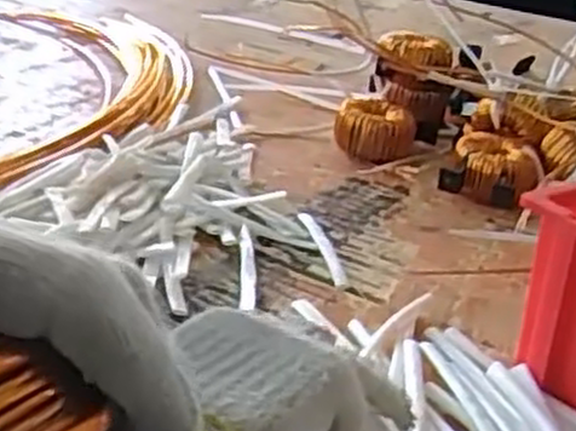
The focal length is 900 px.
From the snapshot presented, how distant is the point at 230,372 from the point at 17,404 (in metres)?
0.122

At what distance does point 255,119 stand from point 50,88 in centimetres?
23.2

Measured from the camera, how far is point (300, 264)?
2.157ft

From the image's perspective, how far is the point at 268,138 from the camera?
86.6 cm

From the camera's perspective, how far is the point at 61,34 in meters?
1.136

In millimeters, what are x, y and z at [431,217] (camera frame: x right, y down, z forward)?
(118, 1, 735)

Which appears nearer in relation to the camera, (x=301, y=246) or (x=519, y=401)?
(x=519, y=401)

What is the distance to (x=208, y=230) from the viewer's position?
2.204ft

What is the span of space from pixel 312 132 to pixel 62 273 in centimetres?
65.3

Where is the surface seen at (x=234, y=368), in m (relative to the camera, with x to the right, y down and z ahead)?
(-0.021, 0.059, 0.347)

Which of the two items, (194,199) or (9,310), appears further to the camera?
(194,199)

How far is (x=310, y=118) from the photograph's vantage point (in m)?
0.913

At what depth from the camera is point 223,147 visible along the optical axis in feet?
2.570

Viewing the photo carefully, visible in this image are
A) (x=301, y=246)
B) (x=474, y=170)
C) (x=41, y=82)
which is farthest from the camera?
(x=41, y=82)

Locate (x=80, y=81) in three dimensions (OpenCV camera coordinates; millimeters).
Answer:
(-226, -146, 978)

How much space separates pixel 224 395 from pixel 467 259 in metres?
0.385

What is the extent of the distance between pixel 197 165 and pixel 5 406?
0.515 metres

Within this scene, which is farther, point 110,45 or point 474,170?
point 110,45

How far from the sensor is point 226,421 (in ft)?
1.043

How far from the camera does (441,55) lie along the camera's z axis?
86.0 cm

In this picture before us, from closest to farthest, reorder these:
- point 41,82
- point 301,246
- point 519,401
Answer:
point 519,401 → point 301,246 → point 41,82

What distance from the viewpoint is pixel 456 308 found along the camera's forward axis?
624 mm

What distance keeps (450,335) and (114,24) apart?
0.748 metres
